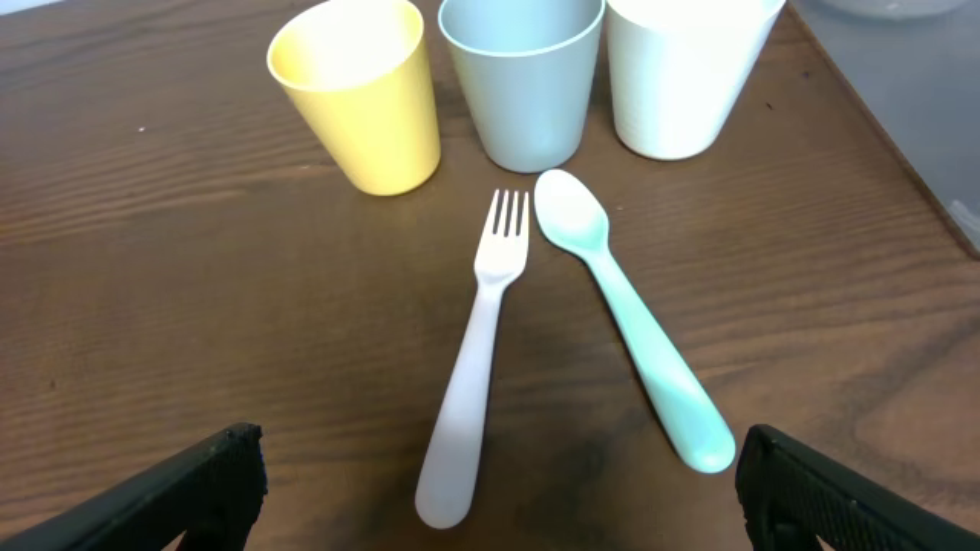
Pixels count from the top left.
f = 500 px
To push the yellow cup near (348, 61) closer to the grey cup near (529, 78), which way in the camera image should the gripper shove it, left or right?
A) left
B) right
B
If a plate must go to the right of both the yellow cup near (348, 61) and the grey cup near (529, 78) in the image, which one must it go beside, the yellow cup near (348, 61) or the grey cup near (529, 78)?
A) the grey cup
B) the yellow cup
A
